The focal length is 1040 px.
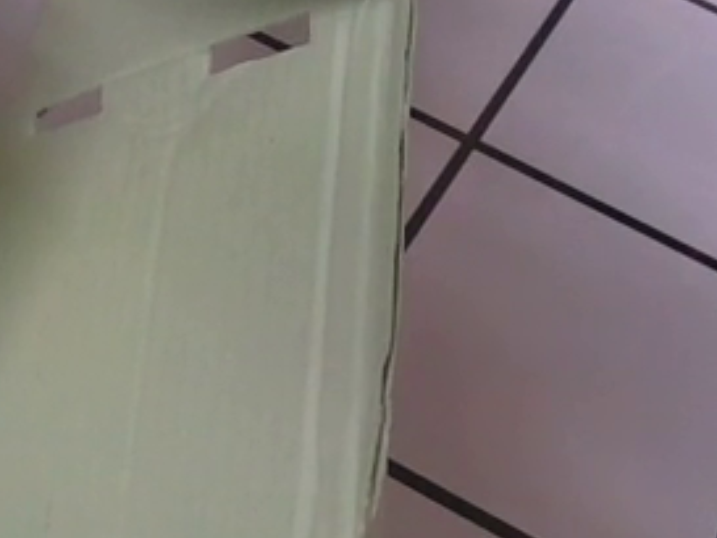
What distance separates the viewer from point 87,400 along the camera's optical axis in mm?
156

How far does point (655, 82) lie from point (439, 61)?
0.07 m

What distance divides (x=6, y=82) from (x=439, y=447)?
149mm

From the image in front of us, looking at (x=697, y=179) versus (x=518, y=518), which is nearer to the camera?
(x=518, y=518)

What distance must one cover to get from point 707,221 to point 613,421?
7.4cm

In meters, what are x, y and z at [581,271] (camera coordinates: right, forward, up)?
(0.057, 0.270, -0.001)

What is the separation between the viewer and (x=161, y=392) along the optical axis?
15.1 centimetres

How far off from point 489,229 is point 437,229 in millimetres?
14

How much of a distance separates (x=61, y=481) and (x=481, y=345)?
12.4cm

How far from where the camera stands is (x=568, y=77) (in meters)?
0.31

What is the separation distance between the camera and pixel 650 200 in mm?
288

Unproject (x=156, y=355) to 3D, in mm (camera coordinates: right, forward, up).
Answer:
(-30, 154, -13)

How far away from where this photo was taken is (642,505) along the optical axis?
9.15 inches

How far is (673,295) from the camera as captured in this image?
27.0 centimetres

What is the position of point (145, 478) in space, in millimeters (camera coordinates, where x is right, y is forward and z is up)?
(-31, 147, -30)

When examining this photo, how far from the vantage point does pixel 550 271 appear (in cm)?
26.9

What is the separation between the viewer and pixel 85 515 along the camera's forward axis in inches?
5.87

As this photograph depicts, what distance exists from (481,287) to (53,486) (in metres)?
0.14

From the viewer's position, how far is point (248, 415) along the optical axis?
0.14 metres
